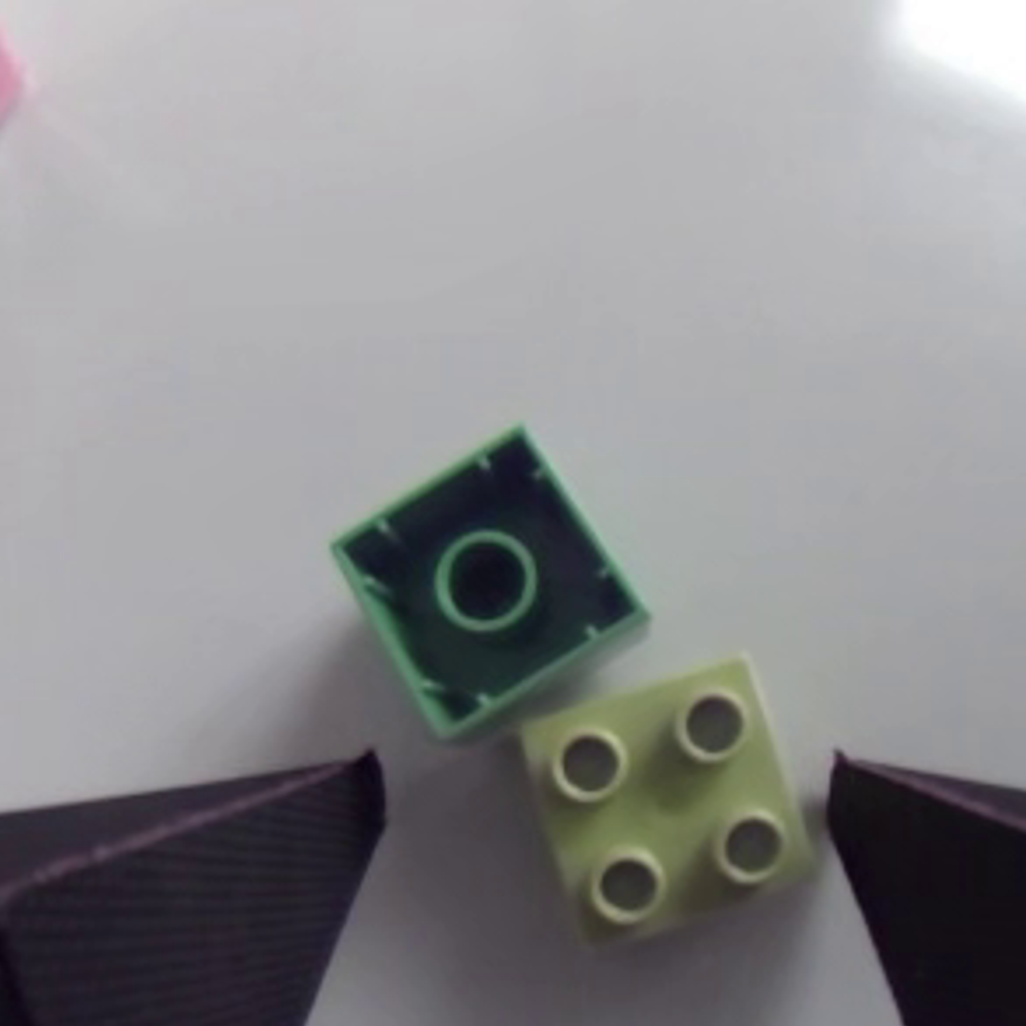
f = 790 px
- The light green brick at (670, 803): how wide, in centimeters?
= 3.1
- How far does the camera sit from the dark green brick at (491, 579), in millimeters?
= 108
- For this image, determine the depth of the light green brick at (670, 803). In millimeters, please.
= 96
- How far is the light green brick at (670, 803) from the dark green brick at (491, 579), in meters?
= 0.039
